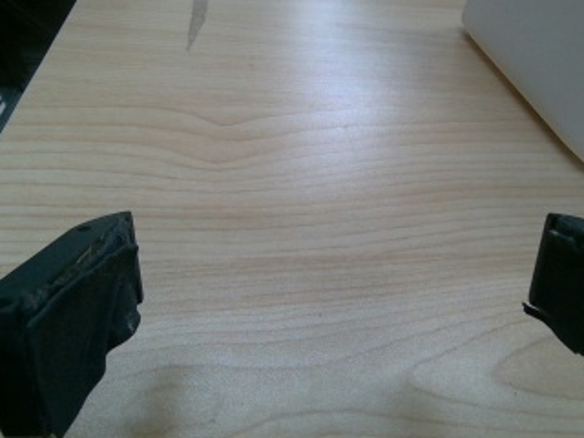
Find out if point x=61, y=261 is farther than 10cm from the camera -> No
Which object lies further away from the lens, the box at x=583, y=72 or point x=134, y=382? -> The box at x=583, y=72
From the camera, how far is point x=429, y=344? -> 12.3cm
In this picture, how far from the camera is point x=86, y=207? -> 14.3cm
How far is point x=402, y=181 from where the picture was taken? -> 17.0cm
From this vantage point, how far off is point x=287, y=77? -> 21.3cm
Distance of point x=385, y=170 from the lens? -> 17.3cm
